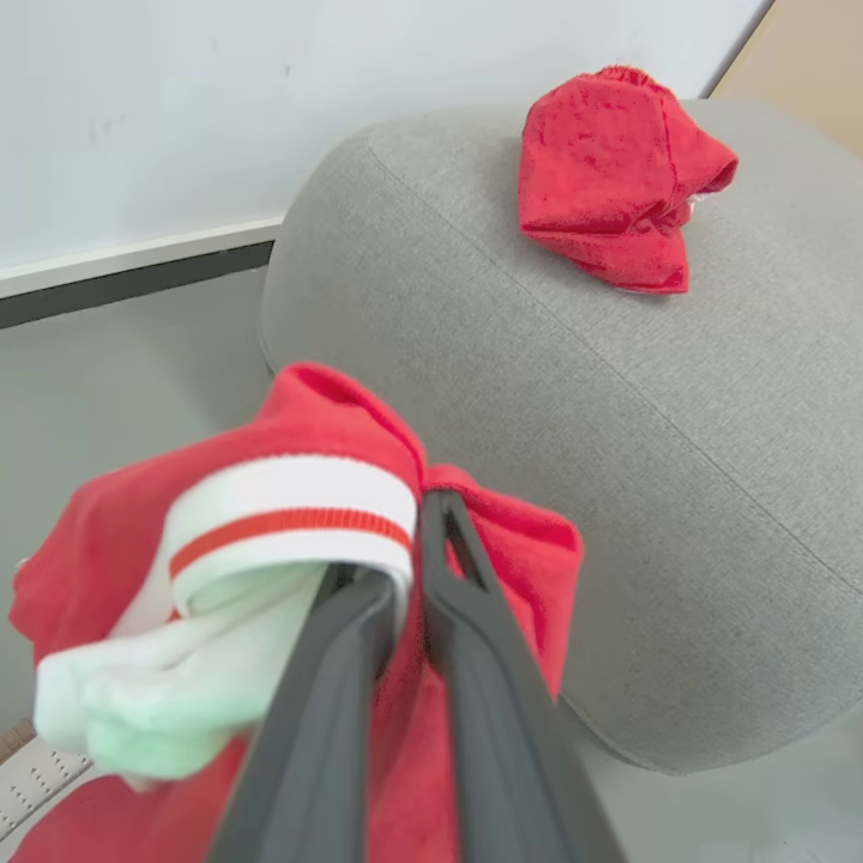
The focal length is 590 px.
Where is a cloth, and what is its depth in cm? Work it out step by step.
Pixel: (619, 157)
Edges: (580, 267), (656, 83)
Size in the image = √((656 − 580)² + (267 − 83)²) = 199 px
True size ≈ 12.6 cm
Distance from the camera = focal length × true size / size in the image = 590 × 12.6 / 199 = 37.4 cm
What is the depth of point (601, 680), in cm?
42.6
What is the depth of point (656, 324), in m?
0.379
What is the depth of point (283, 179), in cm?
73.0
